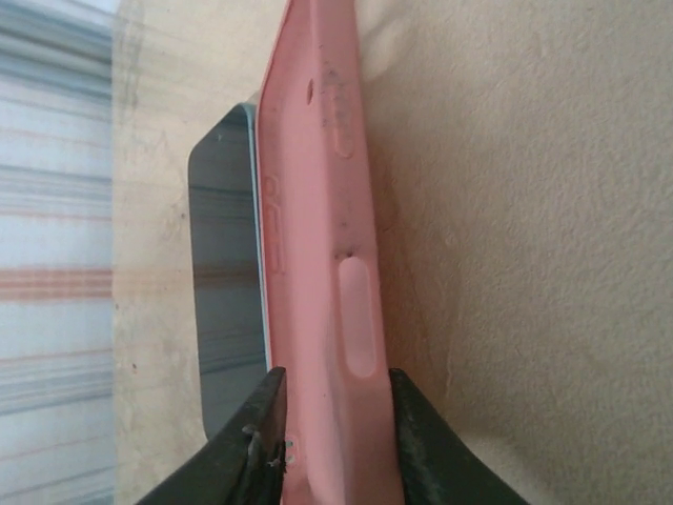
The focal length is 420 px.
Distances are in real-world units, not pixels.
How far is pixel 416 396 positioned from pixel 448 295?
0.105 feet

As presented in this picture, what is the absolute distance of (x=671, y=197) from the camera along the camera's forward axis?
0.07m

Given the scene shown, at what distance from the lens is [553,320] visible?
8.3 centimetres

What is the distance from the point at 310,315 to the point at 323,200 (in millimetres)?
53

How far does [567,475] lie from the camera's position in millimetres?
81

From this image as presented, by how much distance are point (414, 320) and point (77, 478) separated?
45.6 cm

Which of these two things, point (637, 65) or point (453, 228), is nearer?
point (637, 65)

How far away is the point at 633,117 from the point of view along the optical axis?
0.243 ft

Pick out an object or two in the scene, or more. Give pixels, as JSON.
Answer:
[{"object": "case", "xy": [321, 211]}]

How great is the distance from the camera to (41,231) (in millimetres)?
423

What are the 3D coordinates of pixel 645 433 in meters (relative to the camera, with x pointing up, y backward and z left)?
(-0.032, -0.071, -0.054)

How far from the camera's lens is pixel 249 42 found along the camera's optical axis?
0.629 feet

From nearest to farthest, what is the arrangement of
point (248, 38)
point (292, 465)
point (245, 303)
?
1. point (292, 465)
2. point (245, 303)
3. point (248, 38)

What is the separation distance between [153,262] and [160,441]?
12.1 cm

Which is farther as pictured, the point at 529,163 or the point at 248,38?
the point at 248,38

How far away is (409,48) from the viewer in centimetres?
11.5

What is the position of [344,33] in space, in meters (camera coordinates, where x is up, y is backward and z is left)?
(0.048, -0.092, -0.002)

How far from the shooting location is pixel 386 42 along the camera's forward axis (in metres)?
0.12
